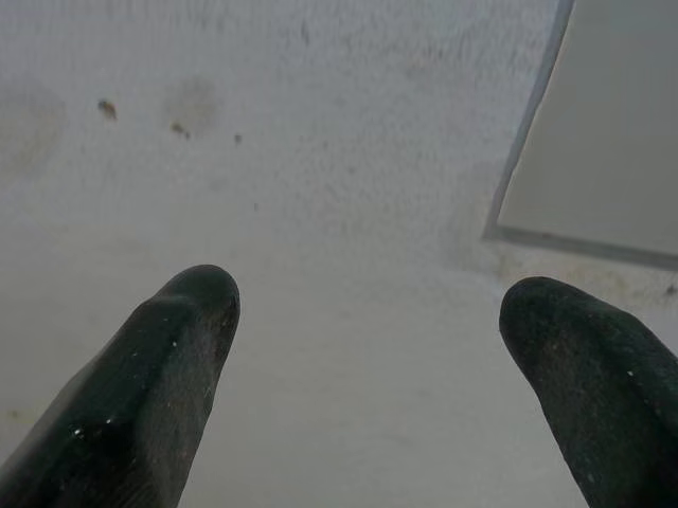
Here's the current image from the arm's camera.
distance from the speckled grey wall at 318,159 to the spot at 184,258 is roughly 3.7 in
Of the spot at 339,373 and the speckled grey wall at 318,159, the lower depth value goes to the speckled grey wall at 318,159.
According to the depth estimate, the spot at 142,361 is 2.5 in from the camera.
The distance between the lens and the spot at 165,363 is 2.5 in.
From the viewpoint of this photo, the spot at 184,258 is 9.1 in away.
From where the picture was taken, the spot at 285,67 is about 7.3 in away.
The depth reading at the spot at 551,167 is 7.5 in.
